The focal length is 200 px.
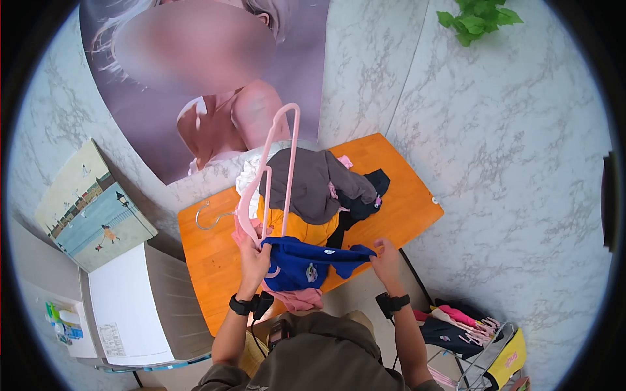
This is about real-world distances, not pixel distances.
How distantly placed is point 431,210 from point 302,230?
616 mm

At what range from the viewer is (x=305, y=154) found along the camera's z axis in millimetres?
748

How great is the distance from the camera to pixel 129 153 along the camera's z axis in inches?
17.62

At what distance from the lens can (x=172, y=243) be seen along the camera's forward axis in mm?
968

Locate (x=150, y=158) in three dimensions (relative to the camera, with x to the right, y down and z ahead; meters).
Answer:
(-0.555, -0.147, 0.510)

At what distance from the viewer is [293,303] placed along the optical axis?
24.99 inches

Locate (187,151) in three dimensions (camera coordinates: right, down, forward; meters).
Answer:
(-0.446, -0.178, 0.599)

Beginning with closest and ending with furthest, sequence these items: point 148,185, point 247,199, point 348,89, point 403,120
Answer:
point 247,199 < point 148,185 < point 348,89 < point 403,120

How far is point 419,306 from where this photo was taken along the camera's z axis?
1.156m

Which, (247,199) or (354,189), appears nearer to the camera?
(247,199)

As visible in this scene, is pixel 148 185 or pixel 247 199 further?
pixel 148 185

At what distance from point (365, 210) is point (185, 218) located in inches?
31.16

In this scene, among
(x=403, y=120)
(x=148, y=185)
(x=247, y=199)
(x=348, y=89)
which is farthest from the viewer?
(x=403, y=120)

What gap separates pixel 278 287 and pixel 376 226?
459mm

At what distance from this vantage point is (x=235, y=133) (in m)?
0.662

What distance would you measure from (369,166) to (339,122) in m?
0.260

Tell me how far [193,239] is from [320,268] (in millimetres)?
543

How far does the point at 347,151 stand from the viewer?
994 mm

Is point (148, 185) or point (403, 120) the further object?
point (403, 120)

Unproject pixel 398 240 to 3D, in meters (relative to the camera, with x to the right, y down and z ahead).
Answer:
(0.360, 0.165, 0.782)

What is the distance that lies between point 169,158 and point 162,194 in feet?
0.690

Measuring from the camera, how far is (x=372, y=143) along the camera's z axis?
1.037 m

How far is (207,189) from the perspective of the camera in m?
0.814
